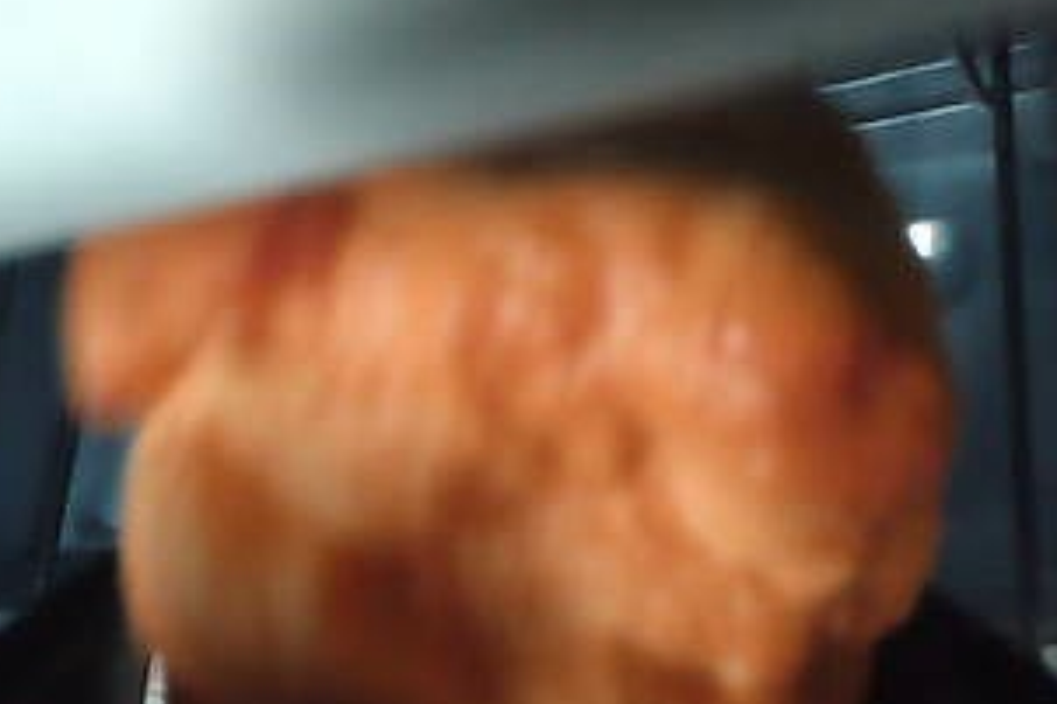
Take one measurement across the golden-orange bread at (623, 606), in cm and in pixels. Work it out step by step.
Actual span ≈ 4.4 cm
Endpoints: (174, 680), (930, 557)
Span in the image = √((930 - 174)² + (680 - 557)²) = 766 px
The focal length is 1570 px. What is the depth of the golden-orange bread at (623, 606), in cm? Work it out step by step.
Depth = focal length · actual span / span in the image = 1570 · 4.4 / 766 = 9.0 cm
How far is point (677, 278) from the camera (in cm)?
8.5
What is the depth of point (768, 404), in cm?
8.3
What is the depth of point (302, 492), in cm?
8.7
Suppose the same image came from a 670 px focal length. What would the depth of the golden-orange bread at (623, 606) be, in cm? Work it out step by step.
Depth = focal length · actual span / span in the image = 670 · 4.4 / 766 = 3.8 cm
